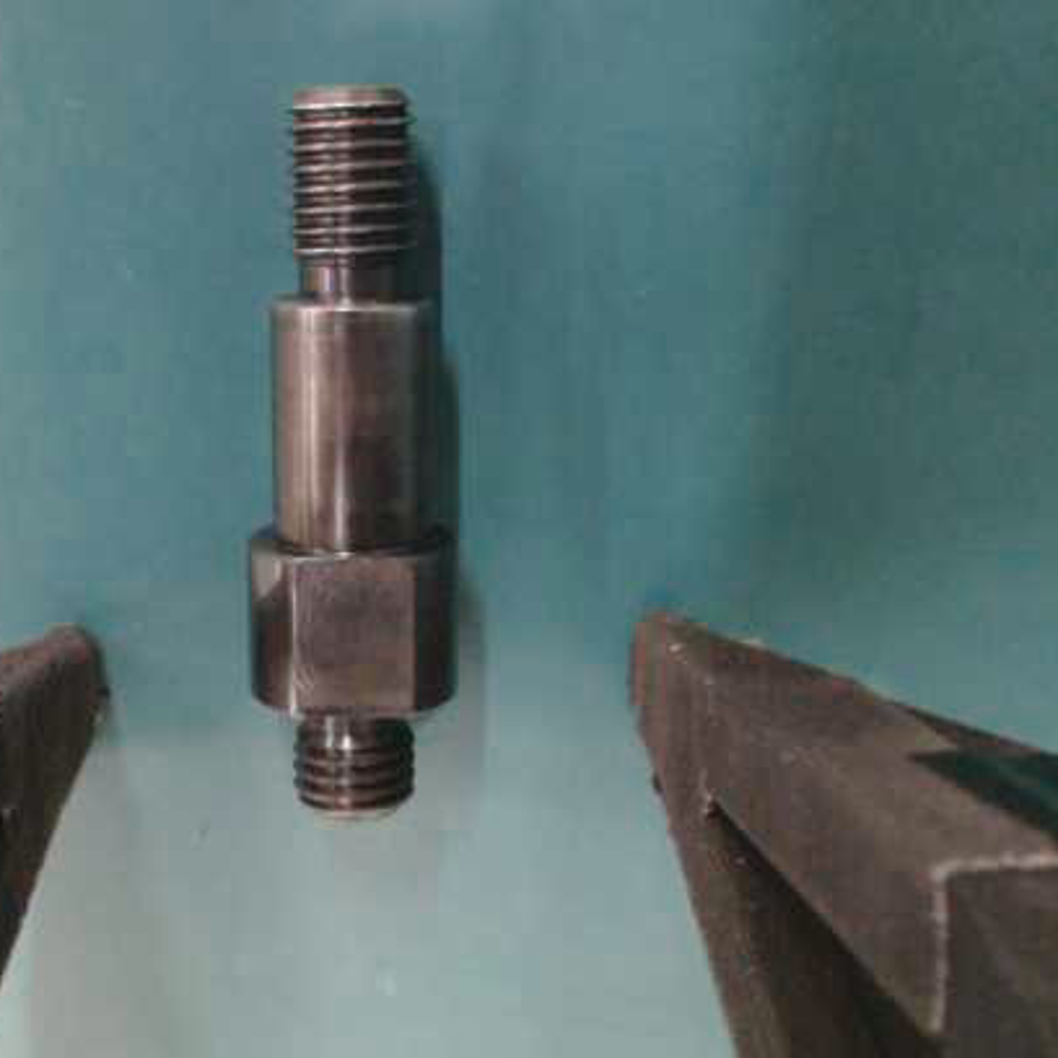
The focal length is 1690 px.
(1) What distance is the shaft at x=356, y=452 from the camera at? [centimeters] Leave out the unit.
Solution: 15.0
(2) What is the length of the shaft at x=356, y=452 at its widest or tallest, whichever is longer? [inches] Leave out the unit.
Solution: 2.6
